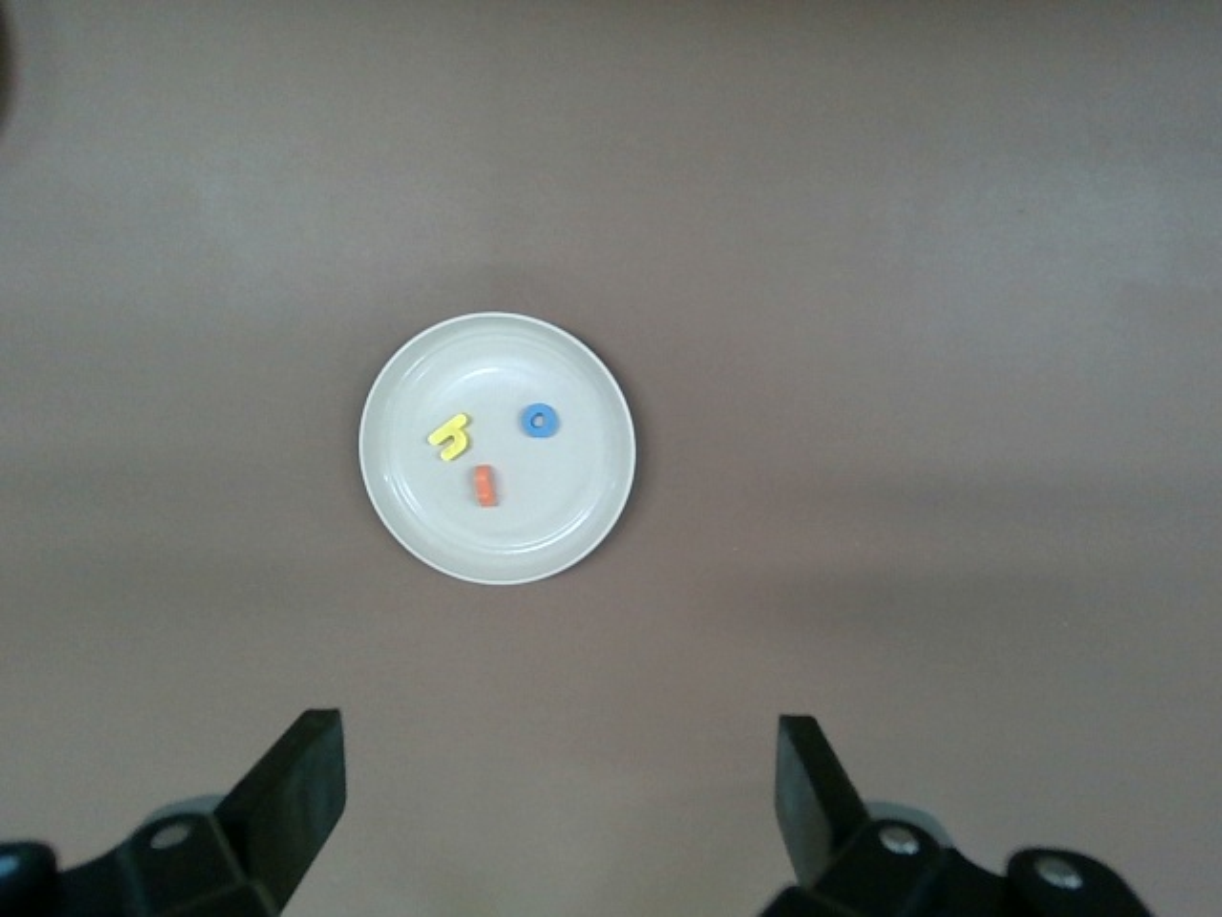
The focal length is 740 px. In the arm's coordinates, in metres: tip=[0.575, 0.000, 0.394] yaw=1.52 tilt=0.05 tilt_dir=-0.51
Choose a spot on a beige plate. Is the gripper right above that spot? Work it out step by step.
Beige plate: pixel (497, 447)
Going straight down, the gripper lands at: (607, 459)
Error right in the picture: about -0.082 m
Error up in the picture: about 0.008 m
Picture right, in the arm's axes = (cos(yaw), sin(yaw)) = (cos(1.52), sin(1.52)) = (0.051, 0.999)
Picture up, in the arm's axes = (-sin(yaw), cos(yaw)) = (-0.999, 0.051)
Move = error right * picture right + error up * picture up = -0.082 * (0.051, 0.999) + 0.008 * (-0.999, 0.051) = (-0.012, -0.082) m
Target = tip + move = (0.575, 0.000) + (-0.012, -0.082) = (0.563, -0.082) m
Length of the move = sqrt((-0.012)^2 + (-0.082)^2) = 0.083 m
Lined up (within 0.02 m)? 0.083 >= 0.02, so no
